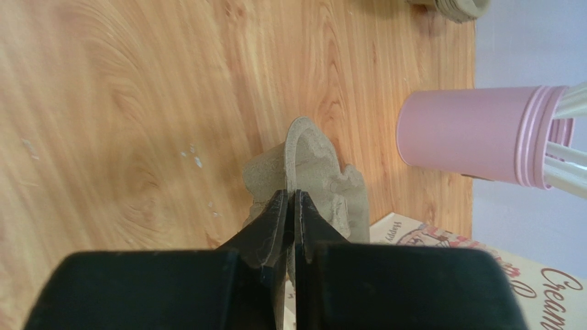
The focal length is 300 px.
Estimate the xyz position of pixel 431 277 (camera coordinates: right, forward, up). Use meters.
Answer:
(0.016, 0.032, -0.013)

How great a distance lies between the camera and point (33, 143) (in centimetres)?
17.5

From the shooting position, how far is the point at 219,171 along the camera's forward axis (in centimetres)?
24.9

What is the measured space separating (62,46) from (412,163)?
386 millimetres

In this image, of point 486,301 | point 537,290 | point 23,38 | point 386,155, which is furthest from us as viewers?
point 386,155

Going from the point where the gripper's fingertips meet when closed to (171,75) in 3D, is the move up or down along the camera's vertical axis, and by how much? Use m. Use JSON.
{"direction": "up", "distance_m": 0.081}

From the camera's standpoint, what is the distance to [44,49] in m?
0.171

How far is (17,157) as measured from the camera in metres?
0.171

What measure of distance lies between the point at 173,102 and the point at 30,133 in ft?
0.281

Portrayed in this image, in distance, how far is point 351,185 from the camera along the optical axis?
258 millimetres

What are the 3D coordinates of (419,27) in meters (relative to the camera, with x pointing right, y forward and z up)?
(0.171, 0.386, 0.180)

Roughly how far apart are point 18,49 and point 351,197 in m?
0.246

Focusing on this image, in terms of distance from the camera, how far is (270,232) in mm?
91

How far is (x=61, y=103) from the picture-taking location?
179mm

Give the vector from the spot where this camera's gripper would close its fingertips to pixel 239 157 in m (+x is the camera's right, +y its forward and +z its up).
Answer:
(-0.043, 0.109, 0.022)

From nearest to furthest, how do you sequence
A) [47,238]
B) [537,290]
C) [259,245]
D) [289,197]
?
[259,245]
[289,197]
[47,238]
[537,290]

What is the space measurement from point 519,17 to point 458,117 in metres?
0.237

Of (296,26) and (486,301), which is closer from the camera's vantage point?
(486,301)

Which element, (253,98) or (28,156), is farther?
(253,98)

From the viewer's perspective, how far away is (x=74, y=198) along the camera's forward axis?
191 mm

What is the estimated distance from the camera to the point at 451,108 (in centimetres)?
34.2

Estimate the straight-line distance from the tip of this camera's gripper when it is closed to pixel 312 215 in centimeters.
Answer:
4.3

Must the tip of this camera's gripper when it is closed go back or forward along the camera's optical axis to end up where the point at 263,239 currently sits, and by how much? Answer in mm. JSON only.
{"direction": "back", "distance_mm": 65}

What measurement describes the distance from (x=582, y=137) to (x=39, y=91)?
0.619 meters

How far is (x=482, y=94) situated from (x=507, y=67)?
0.638ft

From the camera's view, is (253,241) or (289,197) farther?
(289,197)

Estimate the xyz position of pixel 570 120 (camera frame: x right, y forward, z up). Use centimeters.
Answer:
(31.4, 32.8, 4.8)
